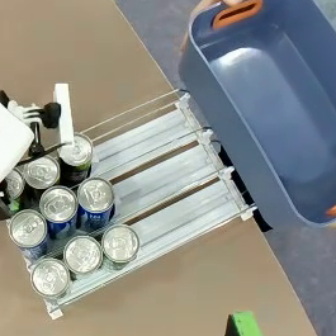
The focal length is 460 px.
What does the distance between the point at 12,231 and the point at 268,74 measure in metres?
0.441

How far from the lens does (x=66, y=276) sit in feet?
1.856

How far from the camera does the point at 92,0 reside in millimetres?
884

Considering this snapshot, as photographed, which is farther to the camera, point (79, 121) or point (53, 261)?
point (79, 121)

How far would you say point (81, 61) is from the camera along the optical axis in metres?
0.834

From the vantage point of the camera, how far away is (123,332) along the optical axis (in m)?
0.691

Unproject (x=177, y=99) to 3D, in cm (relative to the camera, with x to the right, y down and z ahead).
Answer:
(1.8, -12.6, 84.0)

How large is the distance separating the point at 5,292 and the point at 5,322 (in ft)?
0.163

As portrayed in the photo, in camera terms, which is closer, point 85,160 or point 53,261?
point 53,261

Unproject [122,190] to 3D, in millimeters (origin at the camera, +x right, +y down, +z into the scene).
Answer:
(-76, 38, 760)

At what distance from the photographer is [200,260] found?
2.466ft

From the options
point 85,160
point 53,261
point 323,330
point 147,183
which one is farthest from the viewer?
point 323,330

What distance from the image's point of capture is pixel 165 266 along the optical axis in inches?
29.03

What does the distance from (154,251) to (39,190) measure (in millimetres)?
219

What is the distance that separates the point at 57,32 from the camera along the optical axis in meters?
0.847

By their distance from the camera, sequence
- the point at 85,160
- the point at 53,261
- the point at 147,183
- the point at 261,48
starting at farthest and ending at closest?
the point at 147,183
the point at 261,48
the point at 85,160
the point at 53,261

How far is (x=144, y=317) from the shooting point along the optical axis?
2.314 ft

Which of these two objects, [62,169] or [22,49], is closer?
[62,169]

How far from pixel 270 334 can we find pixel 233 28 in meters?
0.497

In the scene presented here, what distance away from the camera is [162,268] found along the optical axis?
0.736 meters

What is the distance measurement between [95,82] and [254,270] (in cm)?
43.7

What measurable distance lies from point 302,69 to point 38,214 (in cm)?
44.9

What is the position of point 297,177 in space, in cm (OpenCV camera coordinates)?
(18.7, 1.1, 64.4)
